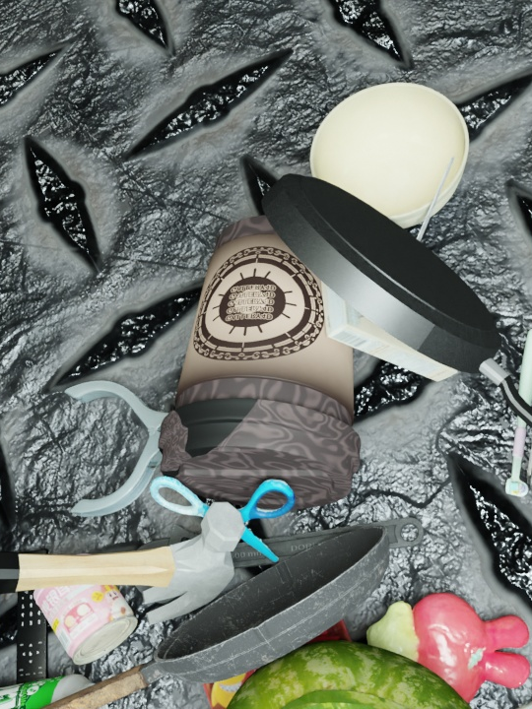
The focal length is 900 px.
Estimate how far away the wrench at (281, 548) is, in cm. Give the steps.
Opposite edges: (138, 548), (421, 524)
Real size across the view ≈ 25.7 cm
Size in the image = sqrt((421 - 138)^2 + (548 - 524)^2) = 284 px
Distance from the camera = focal length * real size / size in the image = 900 * 25.7 / 284 = 81.4 cm
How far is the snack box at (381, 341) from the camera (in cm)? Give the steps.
Opposite edges: (320, 282), (457, 373)
Real size across the view ≈ 14.5 cm
Size in the image = sqrt((457 - 320)^2 + (373 - 282)^2) = 164 px
Distance from the camera = focal length * real size / size in the image = 900 * 14.5 / 164 = 79.6 cm
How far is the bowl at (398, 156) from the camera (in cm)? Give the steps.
Opposite edges: (331, 110), (459, 183)
Real size across the view ≈ 14.6 cm
Size in the image = sqrt((459 - 331)^2 + (183 - 110)^2) = 147 px
Distance from the camera = focal length * real size / size in the image = 900 * 14.6 / 147 = 89.4 cm
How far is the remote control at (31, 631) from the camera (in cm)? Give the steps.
Opposite edges: (32, 590), (29, 681)
Real size across the view ≈ 8.6 cm
Size in the image = sqrt((32 - 29)^2 + (681 - 590)^2) = 91 px
Distance from the camera = focal length * real size / size in the image = 900 * 8.6 / 91 = 85.1 cm
